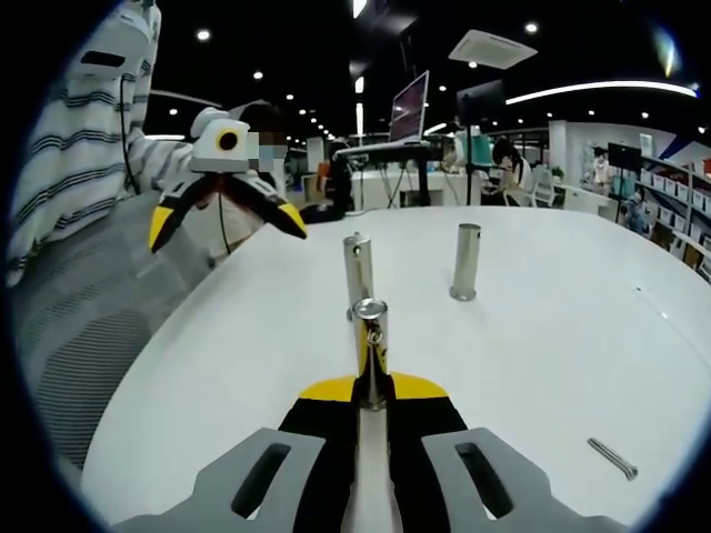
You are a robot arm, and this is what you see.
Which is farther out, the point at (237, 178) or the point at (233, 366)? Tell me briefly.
The point at (237, 178) is more distant.
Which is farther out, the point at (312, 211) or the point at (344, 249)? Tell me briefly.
The point at (312, 211) is more distant.
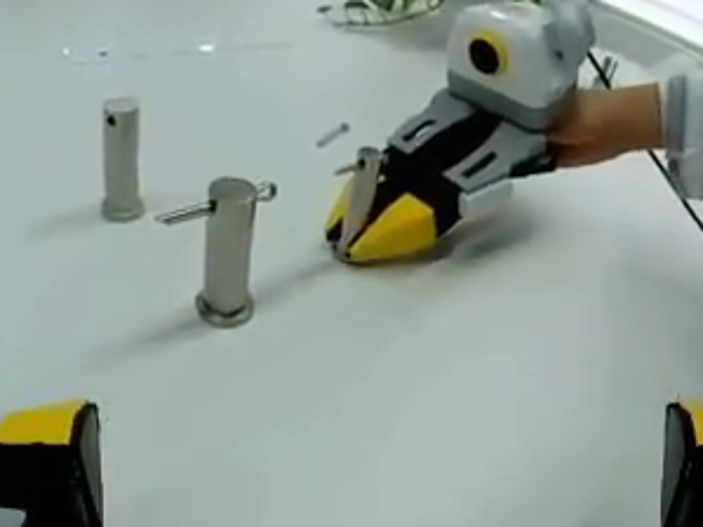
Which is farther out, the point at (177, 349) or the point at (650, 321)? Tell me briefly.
The point at (650, 321) is more distant.
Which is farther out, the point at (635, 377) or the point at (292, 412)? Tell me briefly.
The point at (635, 377) is more distant.
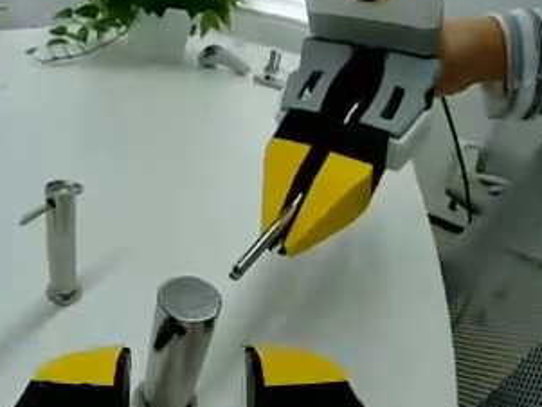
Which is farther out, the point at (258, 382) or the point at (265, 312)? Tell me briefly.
The point at (265, 312) is more distant.
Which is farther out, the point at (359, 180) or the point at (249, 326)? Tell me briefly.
The point at (249, 326) is more distant.
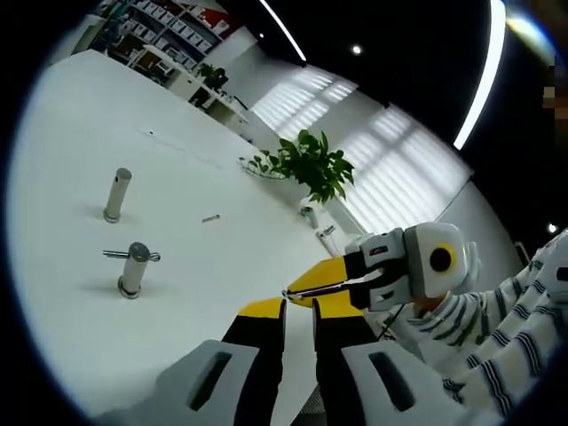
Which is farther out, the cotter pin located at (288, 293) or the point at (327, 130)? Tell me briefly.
The point at (327, 130) is more distant.
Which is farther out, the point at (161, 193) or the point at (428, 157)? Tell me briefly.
The point at (428, 157) is more distant.
